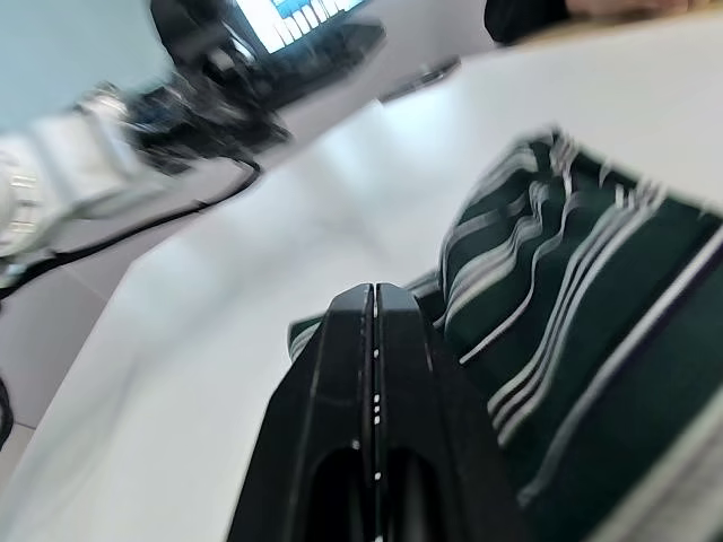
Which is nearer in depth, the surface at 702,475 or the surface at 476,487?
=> the surface at 476,487
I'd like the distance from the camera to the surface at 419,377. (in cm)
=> 6.0 centimetres
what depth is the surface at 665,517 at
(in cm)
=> 8.7 centimetres
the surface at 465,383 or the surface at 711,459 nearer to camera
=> the surface at 465,383
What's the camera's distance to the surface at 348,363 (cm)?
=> 6.3 centimetres
